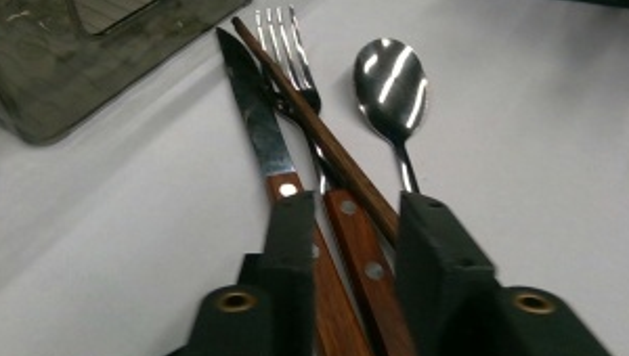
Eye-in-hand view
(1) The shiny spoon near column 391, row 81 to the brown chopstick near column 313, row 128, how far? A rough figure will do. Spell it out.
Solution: five centimetres
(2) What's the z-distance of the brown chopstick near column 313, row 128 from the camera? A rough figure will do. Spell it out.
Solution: nineteen centimetres
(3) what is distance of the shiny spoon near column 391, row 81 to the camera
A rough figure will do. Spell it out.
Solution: twenty-one centimetres
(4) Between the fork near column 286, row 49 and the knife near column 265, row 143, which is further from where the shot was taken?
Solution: the fork
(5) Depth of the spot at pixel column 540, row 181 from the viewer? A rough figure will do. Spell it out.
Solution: nineteen centimetres
